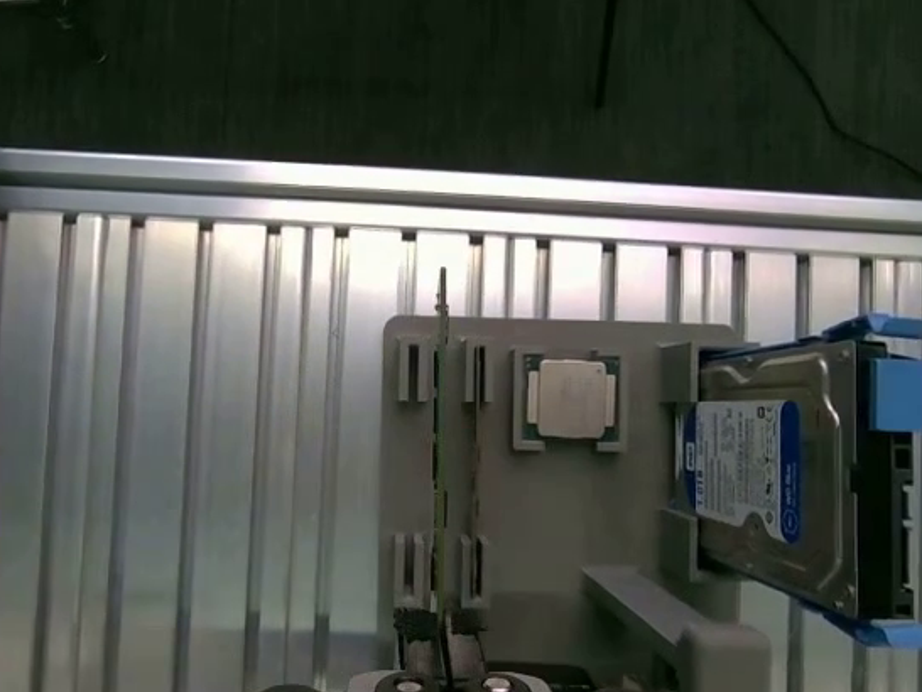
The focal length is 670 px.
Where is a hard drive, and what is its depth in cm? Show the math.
Position in the image: (799, 471)
Edge pixels: (792, 595), (804, 342)
Size in pixels = sqrt((804 - 792)^2 + (595 - 342)^2) = 253 px
Physical size ≈ 10.3 cm
Distance from the camera = focal length * physical size / size in pixels = 670 * 10.3 / 253 = 27.3 cm
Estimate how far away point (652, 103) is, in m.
1.285
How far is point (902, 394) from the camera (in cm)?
23.5
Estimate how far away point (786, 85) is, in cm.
130.6
